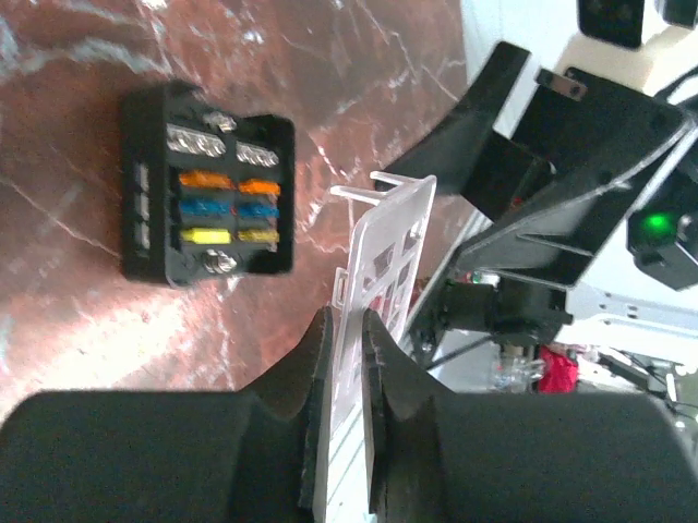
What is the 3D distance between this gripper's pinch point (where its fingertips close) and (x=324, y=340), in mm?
38

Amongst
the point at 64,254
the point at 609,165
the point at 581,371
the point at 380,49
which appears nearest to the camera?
the point at 64,254

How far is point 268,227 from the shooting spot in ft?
0.760

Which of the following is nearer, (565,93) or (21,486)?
(21,486)

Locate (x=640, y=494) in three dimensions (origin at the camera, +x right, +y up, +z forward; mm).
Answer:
(20, -16, 29)

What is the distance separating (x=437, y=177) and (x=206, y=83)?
14.7 cm

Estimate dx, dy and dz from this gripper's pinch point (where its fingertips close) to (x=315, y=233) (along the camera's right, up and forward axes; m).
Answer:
(-0.019, 0.039, 0.167)

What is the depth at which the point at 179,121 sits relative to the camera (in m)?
0.185

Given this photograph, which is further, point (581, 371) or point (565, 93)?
point (581, 371)

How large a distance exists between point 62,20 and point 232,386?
0.193m

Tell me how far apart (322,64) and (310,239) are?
12.9 centimetres

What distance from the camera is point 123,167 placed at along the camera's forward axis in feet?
0.608

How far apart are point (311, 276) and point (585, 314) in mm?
318

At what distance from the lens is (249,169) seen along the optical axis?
0.719 feet

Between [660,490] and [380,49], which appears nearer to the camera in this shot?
[660,490]

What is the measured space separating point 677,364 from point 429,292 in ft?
0.897

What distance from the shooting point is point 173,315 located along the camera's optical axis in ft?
0.703

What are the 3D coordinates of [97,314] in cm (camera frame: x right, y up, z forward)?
(-10.8, -2.2, 18.1)

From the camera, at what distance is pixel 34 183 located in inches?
6.23

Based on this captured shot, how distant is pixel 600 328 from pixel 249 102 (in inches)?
16.49

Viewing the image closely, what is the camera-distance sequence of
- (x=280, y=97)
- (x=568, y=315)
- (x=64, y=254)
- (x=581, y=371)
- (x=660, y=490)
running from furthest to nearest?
1. (x=581, y=371)
2. (x=568, y=315)
3. (x=280, y=97)
4. (x=64, y=254)
5. (x=660, y=490)

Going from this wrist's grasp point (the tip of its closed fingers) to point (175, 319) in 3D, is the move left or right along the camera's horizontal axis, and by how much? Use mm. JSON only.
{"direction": "left", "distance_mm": 82}

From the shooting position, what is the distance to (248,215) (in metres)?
0.216

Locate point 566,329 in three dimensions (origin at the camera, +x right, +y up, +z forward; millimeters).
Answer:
(237, -73, 465)

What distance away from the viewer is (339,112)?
0.336 m

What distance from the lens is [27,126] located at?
6.13 inches

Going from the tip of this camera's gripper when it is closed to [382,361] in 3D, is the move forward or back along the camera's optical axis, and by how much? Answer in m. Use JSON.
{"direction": "back", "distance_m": 0.054}
